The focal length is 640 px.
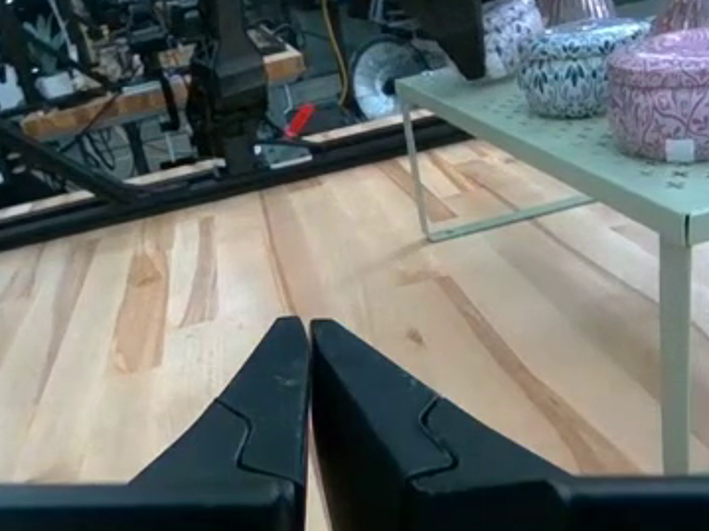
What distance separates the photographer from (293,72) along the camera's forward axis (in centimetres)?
187.7

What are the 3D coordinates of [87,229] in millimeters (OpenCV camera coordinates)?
(-317, -42, 728)

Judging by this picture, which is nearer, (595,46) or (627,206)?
(627,206)

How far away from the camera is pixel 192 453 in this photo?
62mm

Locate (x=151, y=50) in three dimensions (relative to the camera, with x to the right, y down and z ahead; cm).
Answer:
(-62.5, -66.4, 189.1)

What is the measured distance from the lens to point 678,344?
0.26 m

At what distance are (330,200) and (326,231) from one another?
0.08 m

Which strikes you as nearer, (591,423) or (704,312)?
(591,423)

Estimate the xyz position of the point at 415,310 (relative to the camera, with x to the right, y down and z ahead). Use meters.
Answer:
(0.040, 0.031, 0.457)

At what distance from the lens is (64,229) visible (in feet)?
2.37

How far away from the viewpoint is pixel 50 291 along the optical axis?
0.59m

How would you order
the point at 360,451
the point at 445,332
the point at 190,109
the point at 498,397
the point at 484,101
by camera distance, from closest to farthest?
1. the point at 360,451
2. the point at 498,397
3. the point at 484,101
4. the point at 445,332
5. the point at 190,109

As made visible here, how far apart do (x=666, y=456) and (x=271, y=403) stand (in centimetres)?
26.5

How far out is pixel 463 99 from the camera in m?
0.41

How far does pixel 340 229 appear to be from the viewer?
607 millimetres

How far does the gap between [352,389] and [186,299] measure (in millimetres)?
472

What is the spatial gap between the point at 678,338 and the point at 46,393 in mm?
382

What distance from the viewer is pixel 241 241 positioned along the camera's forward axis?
24.49 inches

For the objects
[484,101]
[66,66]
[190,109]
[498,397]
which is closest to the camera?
[498,397]

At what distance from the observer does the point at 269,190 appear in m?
0.74

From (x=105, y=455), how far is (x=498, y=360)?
0.780 ft

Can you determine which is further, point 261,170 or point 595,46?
point 261,170

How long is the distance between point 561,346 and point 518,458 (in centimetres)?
35.0
